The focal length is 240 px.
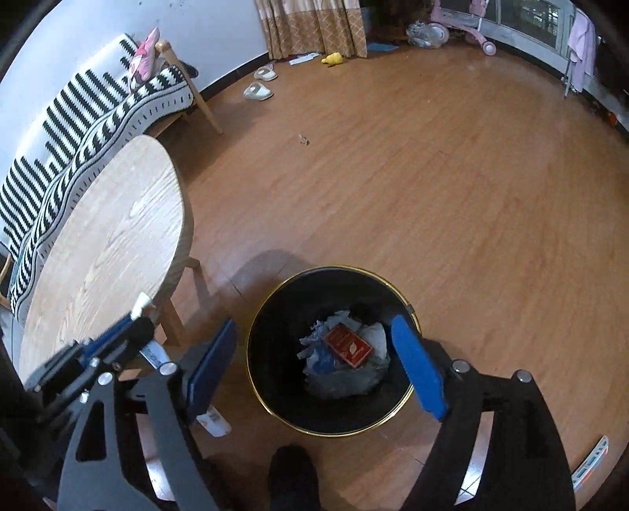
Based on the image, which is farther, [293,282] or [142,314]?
[293,282]

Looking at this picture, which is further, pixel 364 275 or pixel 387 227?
pixel 387 227

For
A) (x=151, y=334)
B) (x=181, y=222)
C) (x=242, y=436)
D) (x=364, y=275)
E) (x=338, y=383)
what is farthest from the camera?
(x=242, y=436)

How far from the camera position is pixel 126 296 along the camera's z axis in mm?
185

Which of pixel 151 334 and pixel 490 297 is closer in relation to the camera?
pixel 151 334

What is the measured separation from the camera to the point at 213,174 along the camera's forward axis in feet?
3.115

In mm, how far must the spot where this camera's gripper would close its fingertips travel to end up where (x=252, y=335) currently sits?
241

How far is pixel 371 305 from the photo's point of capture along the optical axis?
1.390 feet

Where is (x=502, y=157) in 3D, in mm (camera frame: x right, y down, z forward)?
(724, -392, 661)

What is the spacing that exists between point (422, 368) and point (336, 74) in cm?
158.1

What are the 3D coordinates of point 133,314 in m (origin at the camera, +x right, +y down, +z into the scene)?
(-0.128, 0.039, 0.129)

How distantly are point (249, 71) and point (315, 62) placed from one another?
0.605m

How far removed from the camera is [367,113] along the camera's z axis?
35.52 inches

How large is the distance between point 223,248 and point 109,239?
0.523 m

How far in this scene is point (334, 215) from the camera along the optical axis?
0.710 metres

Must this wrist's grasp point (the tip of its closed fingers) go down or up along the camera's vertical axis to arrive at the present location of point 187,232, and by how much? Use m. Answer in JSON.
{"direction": "up", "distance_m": 0.062}

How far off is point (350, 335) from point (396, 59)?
1716 mm

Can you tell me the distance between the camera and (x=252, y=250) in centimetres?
72.8

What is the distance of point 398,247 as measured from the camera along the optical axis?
24.45 inches

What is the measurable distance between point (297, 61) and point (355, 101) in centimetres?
93.7

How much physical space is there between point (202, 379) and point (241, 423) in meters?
0.610

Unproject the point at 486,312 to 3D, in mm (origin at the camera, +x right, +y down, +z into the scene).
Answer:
(437, 138, 491)

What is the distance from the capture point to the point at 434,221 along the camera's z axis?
2.057 ft

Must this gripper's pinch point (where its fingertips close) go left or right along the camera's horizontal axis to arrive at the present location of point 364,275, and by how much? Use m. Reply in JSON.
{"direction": "right", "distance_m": 0.068}

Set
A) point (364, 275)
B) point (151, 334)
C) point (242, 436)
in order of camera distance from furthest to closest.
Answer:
point (242, 436) > point (364, 275) > point (151, 334)

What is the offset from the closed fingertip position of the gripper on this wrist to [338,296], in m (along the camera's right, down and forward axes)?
(0.042, 0.036, 0.319)

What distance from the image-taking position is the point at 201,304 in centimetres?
69.0
